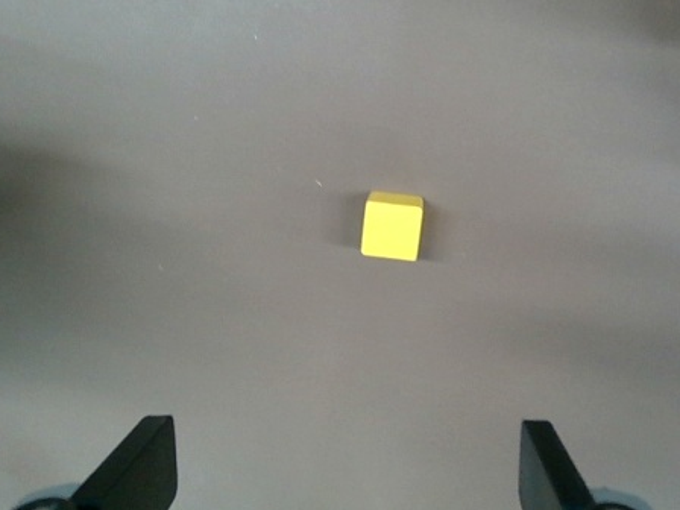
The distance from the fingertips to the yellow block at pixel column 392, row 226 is 35 cm.
